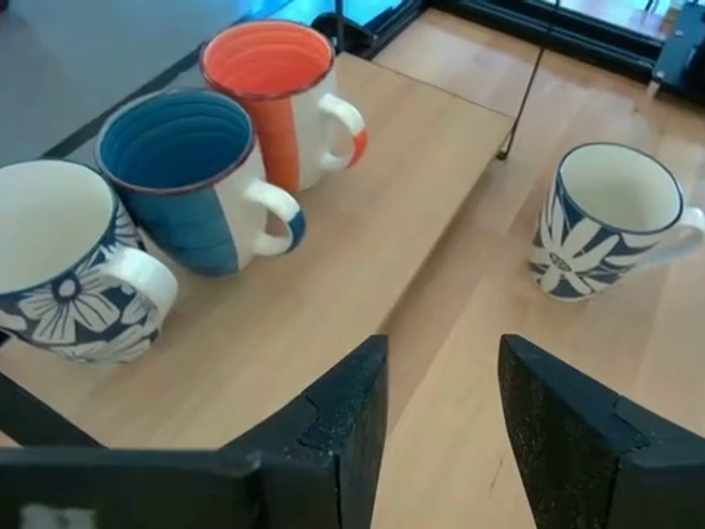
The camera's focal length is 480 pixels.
- straight-line distance the raised board seen at 366,250 to the spot at 357,52: 30 centimetres
- the spot at 310,56 depth (from camera): 34 centimetres
- sensor-to-spot at 87,37 distance: 206 centimetres
- depth to the raised board seen at 366,250: 36 centimetres
- distant one of the spot at 674,44, the spot at 112,307: the spot at 674,44
- the spot at 357,52 depth value: 55 centimetres
- the spot at 397,74 z-depth: 48 centimetres
- est. distance the spot at 674,44 to the spot at 87,37: 222 centimetres
